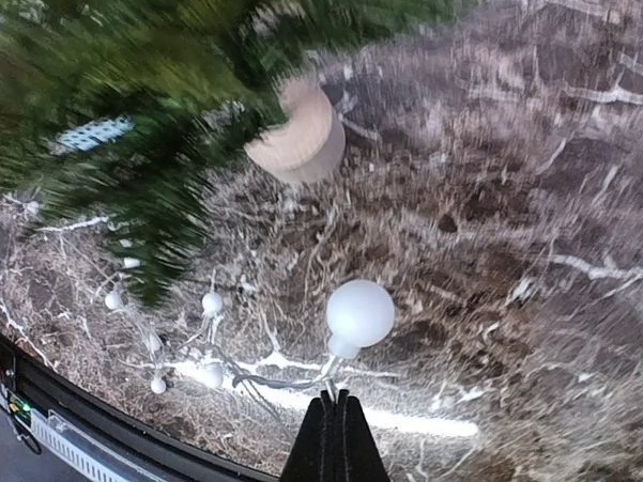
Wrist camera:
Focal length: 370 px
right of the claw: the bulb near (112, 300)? no
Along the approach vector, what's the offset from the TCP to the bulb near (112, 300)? 21.7 cm
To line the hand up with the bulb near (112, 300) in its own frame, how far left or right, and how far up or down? left: 24.4 cm and down: 13.8 cm
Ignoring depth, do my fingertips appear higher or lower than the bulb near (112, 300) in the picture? lower
